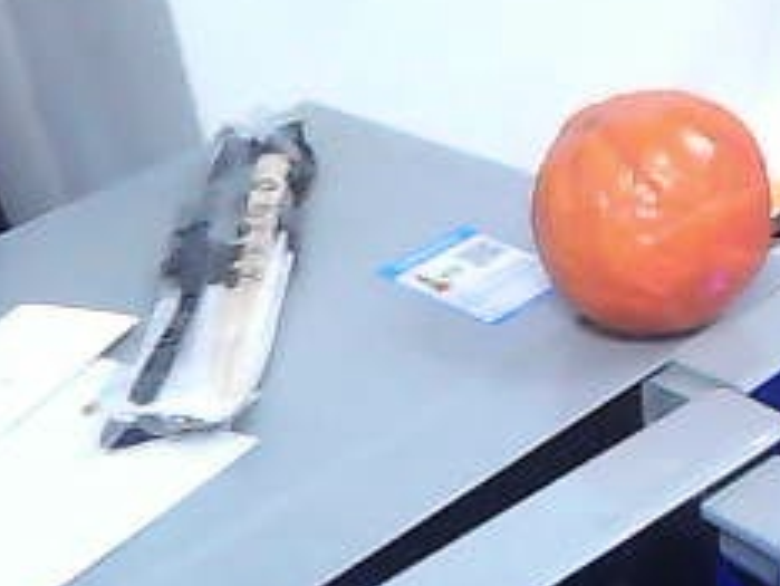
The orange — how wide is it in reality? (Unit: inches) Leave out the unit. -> 3
